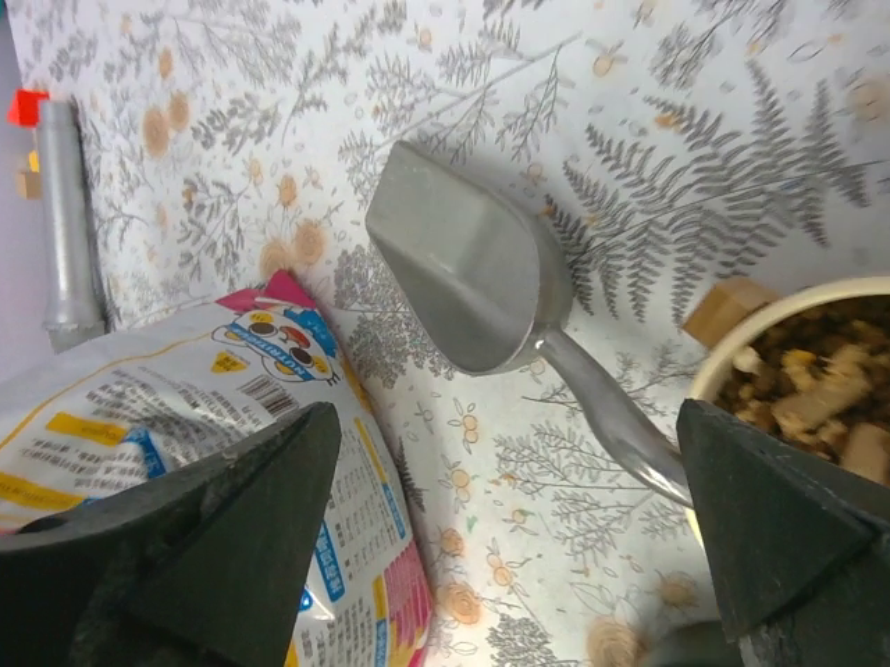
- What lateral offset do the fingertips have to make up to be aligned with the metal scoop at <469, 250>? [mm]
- Looks like 19 mm left.
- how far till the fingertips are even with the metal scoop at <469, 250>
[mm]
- Approx. 130 mm.
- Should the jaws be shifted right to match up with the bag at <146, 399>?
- No
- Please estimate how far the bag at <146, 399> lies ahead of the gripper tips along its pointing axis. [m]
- 0.064 m in the pointing direction.
